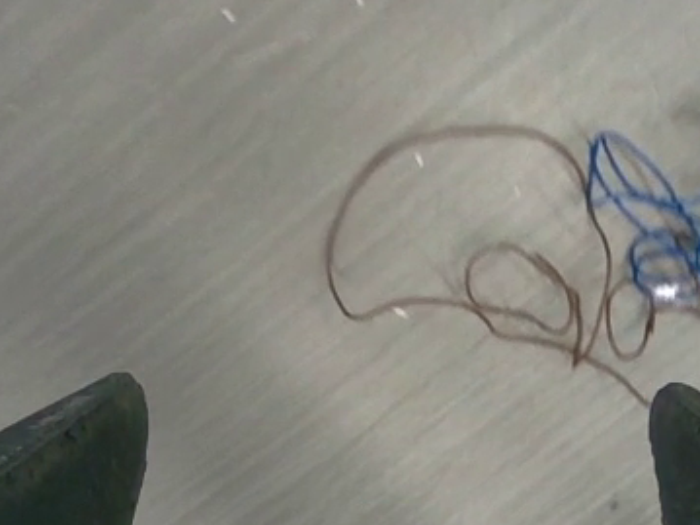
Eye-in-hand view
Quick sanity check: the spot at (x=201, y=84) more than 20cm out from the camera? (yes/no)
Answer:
Yes
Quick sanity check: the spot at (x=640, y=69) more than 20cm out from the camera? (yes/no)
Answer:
Yes
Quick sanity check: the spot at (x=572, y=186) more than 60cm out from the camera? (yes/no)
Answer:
No
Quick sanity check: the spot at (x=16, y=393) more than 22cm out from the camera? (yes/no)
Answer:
Yes
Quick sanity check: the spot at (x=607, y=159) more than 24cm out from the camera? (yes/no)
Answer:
Yes
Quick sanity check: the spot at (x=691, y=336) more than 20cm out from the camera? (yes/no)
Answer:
Yes
